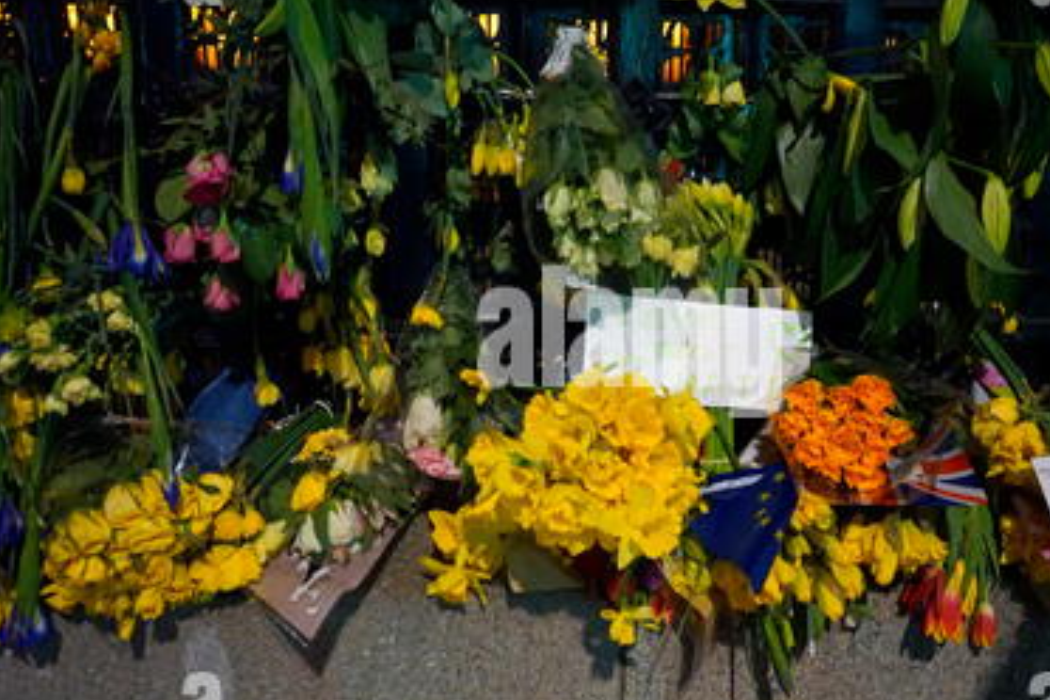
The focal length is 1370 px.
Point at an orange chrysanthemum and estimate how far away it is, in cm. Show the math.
Position in the image: (842, 433)
Endpoints: (774, 433), (913, 436)
Apparent size = sqrt((913 - 774)^2 + (436 - 433)^2) = 139 px
Actual size ≈ 14.7 cm
Distance = focal length * actual size / apparent size = 1370 * 14.7 / 139 = 144.9 cm
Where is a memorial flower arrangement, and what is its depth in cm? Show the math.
Position in the image: (577, 484)
Endpoints: (424, 560), (707, 419)
Apparent size = sqrt((707 - 424)^2 + (560 - 419)^2) = 316 px
Actual size ≈ 32.0 cm
Distance = focal length * actual size / apparent size = 1370 * 32.0 / 316 = 138.7 cm
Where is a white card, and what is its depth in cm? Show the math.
Position in the image: (701, 348)
Endpoints: (585, 331), (808, 365)
Apparent size = sqrt((808 - 585)^2 + (365 - 331)^2) = 226 px
Actual size ≈ 24.7 cm
Distance = focal length * actual size / apparent size = 1370 * 24.7 / 226 = 149.7 cm
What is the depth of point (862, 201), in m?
1.526
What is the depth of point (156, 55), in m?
1.687
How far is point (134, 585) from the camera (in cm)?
144.5
